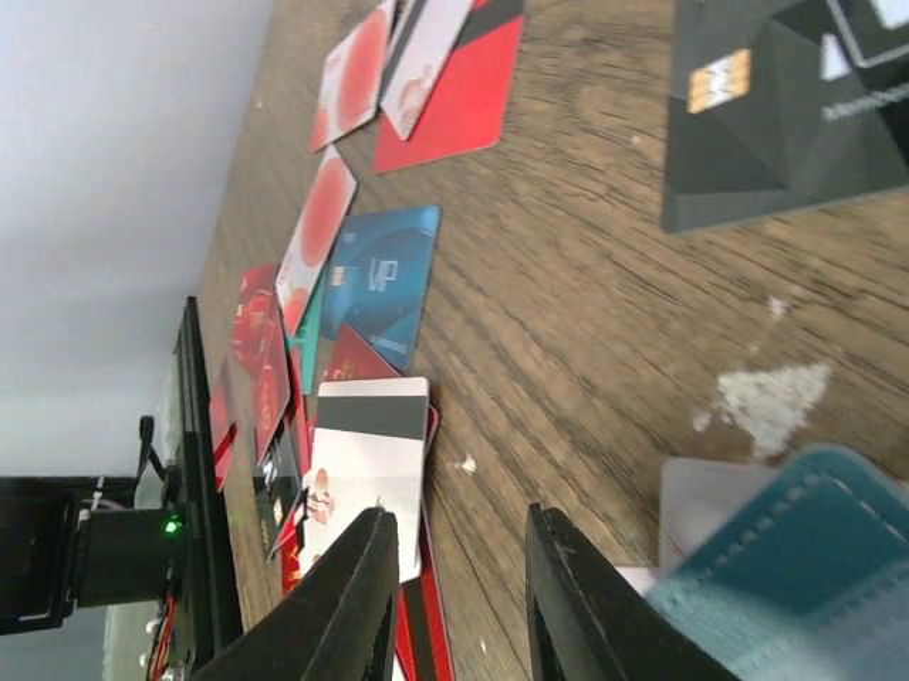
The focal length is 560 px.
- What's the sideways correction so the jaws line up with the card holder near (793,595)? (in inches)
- 1.6 in to the right
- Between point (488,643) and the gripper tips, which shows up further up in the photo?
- The gripper tips
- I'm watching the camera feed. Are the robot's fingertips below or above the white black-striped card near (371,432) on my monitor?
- Below
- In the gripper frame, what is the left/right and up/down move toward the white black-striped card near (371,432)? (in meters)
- 0.030 m to the left; 0.035 m down
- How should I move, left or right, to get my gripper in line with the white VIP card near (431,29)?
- Left
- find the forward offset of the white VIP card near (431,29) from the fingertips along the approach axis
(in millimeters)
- 156 mm
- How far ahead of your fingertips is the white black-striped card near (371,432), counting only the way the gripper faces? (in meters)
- 0.083 m
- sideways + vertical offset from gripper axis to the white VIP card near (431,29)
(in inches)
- 0.4 in to the left; 3.5 in up
